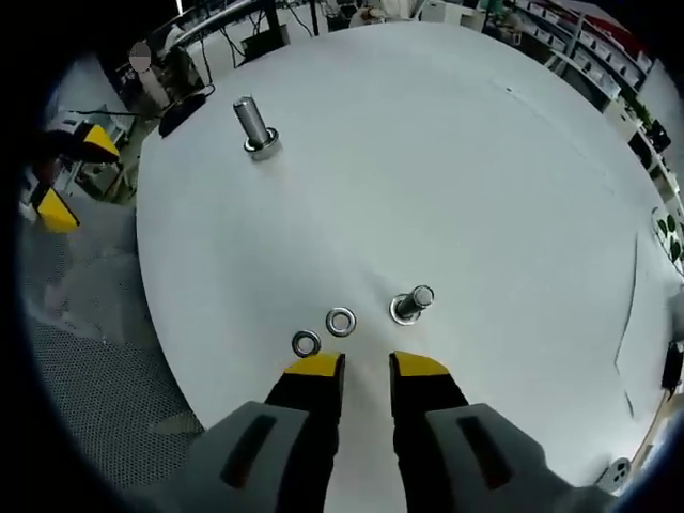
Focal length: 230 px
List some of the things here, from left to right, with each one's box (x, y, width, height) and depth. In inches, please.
- silver metal bolt: [233, 96, 47, 64], 7.3 in
- metal washer: [244, 127, 36, 33], 7.4 in
- metal washer: [326, 307, 31, 31], 5.7 in
- silver metal bolt: [390, 285, 44, 40], 4.6 in

